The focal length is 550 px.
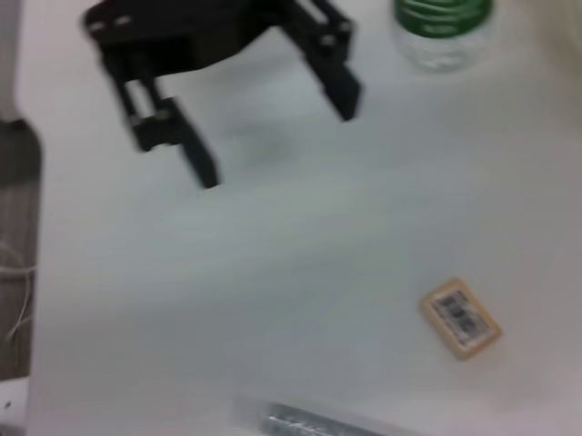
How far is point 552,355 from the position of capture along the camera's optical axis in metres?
0.25

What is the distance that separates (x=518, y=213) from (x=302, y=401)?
0.481 ft

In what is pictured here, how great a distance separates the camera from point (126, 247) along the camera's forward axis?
320 millimetres

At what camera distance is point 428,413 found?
0.25 metres

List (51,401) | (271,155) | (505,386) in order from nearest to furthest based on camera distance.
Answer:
(505,386), (51,401), (271,155)

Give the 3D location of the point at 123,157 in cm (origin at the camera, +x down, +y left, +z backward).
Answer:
(-3.9, 11.0, -35.1)

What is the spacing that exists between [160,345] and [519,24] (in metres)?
0.29

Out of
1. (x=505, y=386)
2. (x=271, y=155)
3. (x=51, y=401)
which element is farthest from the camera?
(x=271, y=155)

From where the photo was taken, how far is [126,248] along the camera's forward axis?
0.32m

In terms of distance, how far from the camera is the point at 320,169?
1.057ft

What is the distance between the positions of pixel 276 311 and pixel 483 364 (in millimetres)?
103

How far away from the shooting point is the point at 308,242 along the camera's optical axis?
11.88 inches

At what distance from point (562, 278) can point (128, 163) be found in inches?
10.05

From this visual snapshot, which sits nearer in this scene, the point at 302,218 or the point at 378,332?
the point at 378,332

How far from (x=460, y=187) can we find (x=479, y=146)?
2.9cm

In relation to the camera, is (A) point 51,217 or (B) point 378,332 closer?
(B) point 378,332

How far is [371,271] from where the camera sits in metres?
0.29

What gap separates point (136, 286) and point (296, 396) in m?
0.11

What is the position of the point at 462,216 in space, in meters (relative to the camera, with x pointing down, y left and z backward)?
(-0.001, -0.088, -0.293)

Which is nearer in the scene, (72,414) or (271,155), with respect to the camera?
(72,414)

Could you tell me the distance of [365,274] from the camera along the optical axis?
0.29 metres

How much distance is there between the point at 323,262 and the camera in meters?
0.29

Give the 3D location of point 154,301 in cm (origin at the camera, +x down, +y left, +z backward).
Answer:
(4.5, 7.8, -30.1)
